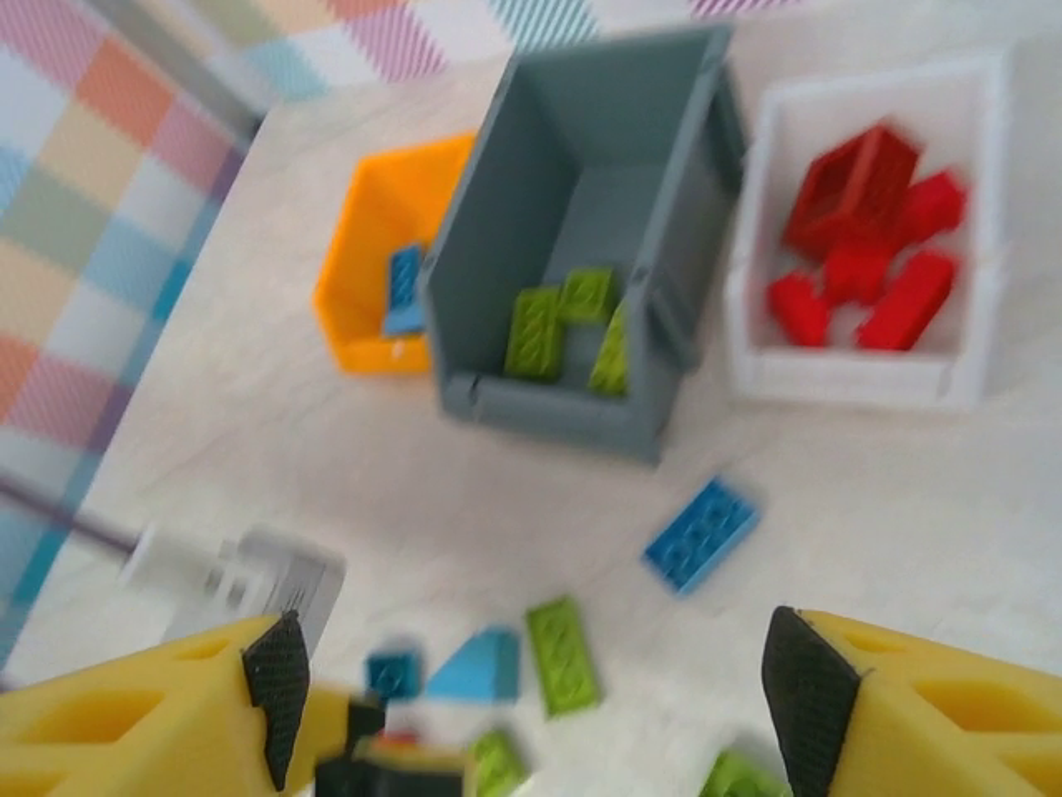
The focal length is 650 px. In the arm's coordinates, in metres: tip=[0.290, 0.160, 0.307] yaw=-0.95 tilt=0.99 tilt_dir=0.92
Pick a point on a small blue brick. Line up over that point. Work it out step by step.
Small blue brick: pixel (717, 518)
Spot straight below the gripper: (775, 700)
Offset right in the picture ~ -0.013 m
Offset up in the picture ~ 0.093 m
Picture right, in the arm's axes = (cos(yaw), sin(yaw)) = (cos(-0.95), sin(-0.95)) = (0.582, -0.813)
Picture up, in the arm's axes = (-sin(yaw), cos(yaw)) = (0.813, 0.582)
Move = offset right * picture right + offset up * picture up = -0.013 * (0.582, -0.813) + 0.093 * (0.813, 0.582) = (0.068, 0.065) m
Target = tip + move = (0.290, 0.160) + (0.068, 0.065) = (0.358, 0.225) m
Distance to move = sqrt(0.068**2 + 0.065**2) = 0.094 m
Lined up already (within 0.02 m)? 0.094 >= 0.02, so no
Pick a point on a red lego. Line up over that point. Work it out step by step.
Red lego: pixel (901, 316)
Spot straight below the gripper: (775, 700)
Offset right in the picture ~ 0.101 m
Offset up in the picture ~ 0.185 m
Picture right, in the arm's axes = (cos(yaw), sin(yaw)) = (cos(-0.95), sin(-0.95)) = (0.582, -0.813)
Picture up, in the arm's axes = (-sin(yaw), cos(yaw)) = (0.813, 0.582)
Move = offset right * picture right + offset up * picture up = 0.101 * (0.582, -0.813) + 0.185 * (0.813, 0.582) = (0.209, 0.026) m
Target = tip + move = (0.290, 0.160) + (0.209, 0.026) = (0.499, 0.186) m
Distance to move = sqrt(0.209**2 + 0.026**2) = 0.211 m
Lined up already (within 0.02 m)? 0.211 >= 0.02, so no
